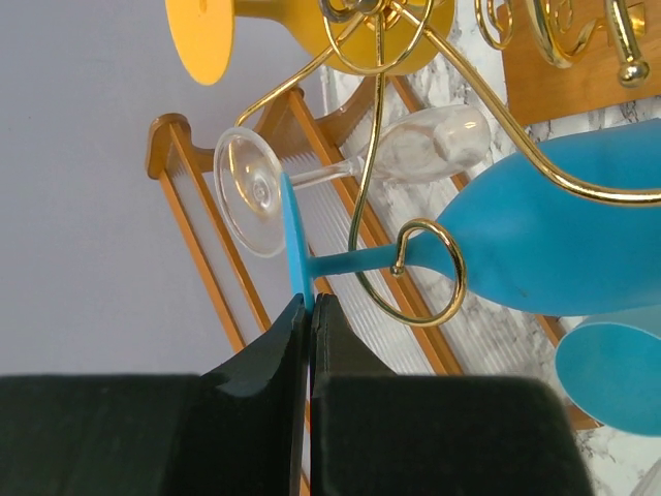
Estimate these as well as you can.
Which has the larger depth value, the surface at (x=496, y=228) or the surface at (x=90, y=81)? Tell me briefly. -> The surface at (x=90, y=81).
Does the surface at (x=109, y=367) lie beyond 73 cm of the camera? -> No.
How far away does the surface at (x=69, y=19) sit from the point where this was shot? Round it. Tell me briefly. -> 45 cm from the camera.
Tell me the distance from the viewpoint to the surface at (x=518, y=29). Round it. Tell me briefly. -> The depth is 39 cm.
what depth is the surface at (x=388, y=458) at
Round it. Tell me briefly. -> It's 3 cm away.
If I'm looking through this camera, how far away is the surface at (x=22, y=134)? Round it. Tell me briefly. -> Roughly 44 cm.
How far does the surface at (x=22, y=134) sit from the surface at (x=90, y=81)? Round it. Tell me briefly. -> Roughly 10 cm.
